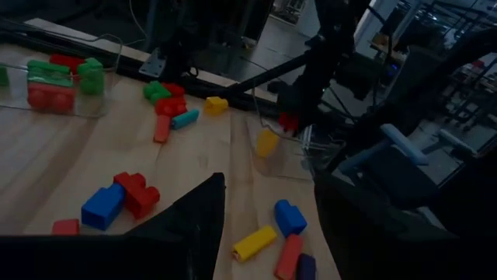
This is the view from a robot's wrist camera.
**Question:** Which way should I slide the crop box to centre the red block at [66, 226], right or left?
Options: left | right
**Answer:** left

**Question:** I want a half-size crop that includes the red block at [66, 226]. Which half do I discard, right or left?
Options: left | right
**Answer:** right

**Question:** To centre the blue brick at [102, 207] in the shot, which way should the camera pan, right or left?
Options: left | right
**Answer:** left

